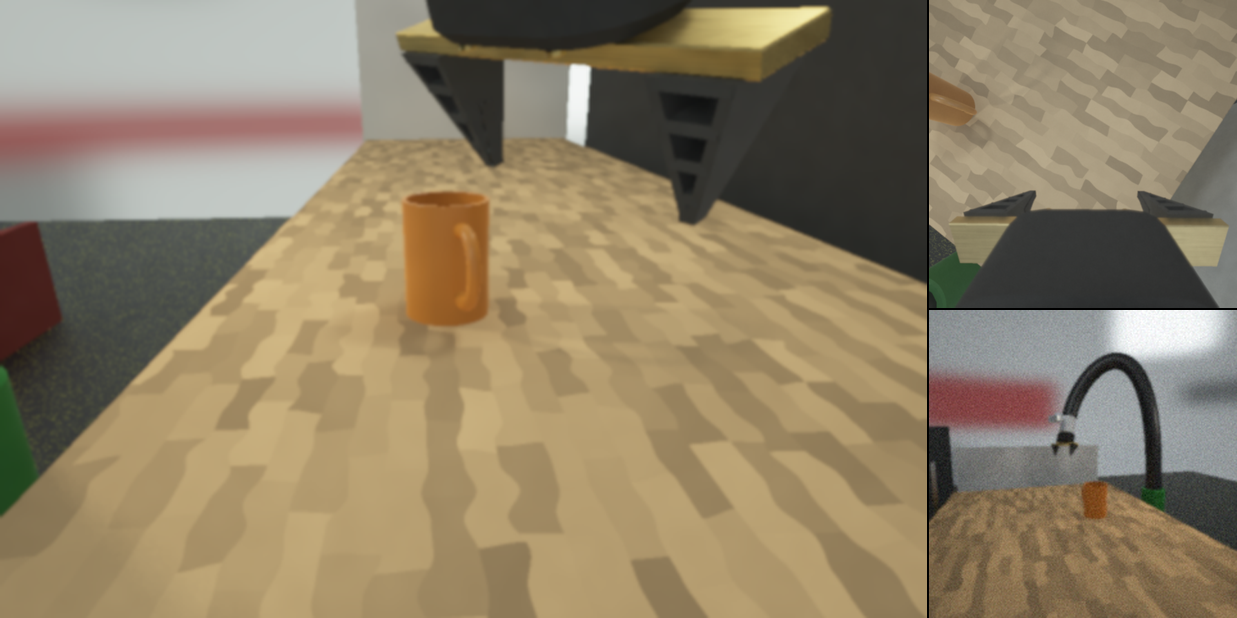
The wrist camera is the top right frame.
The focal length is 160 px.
The camera is separated from the spot at pixel (1229, 10) by 25.9 cm.
Looking at the spot at pixel (947, 76) and the mug located at (947, 111), the camera sits closer to the mug located at (947, 111).
Of the spot at pixel (1214, 190) and the spot at pixel (1143, 38), the more remote from the camera is the spot at pixel (1214, 190).
Seen from the camera, the spot at pixel (994, 135) lies at a depth of 28.8 cm.
The spot at pixel (1181, 172) lies at a distance from the mug located at (947, 111) of about 37.4 cm.
